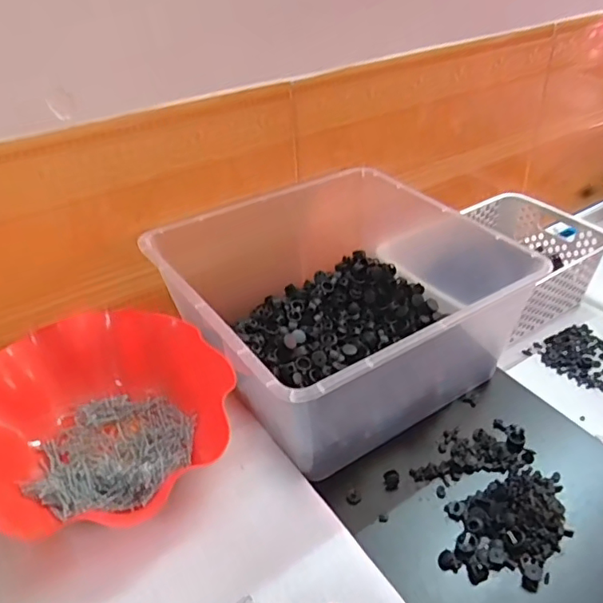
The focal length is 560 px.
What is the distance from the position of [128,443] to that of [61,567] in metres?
0.12

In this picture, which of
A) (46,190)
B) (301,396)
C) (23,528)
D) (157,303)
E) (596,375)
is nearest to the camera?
(301,396)

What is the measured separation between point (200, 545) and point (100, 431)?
0.16 m

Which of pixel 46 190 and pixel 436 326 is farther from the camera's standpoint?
pixel 46 190

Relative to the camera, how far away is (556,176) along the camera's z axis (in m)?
1.10

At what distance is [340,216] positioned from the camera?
28.85 inches

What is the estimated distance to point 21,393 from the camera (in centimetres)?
54.0

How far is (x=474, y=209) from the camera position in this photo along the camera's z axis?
92.8cm

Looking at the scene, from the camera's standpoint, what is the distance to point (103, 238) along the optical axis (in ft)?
1.98

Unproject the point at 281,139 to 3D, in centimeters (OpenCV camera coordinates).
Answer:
(-2.0, -17.8, 64.7)

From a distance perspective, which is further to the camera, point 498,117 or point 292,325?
point 498,117

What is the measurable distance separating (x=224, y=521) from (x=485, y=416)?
272 mm

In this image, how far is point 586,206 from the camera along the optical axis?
1065mm

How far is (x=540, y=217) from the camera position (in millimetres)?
909

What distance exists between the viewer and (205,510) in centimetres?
47.2

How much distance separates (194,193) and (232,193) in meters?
0.04

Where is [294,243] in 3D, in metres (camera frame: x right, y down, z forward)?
(-0.008, -0.074, 0.741)

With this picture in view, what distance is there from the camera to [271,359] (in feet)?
1.91

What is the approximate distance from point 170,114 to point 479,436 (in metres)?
0.43

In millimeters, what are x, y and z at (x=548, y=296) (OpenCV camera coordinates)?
(355, -7, 784)

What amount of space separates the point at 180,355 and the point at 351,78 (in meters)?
0.37

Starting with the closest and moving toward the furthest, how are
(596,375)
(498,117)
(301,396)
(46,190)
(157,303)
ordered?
(301,396), (46,190), (157,303), (596,375), (498,117)

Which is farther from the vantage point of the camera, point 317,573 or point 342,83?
point 342,83
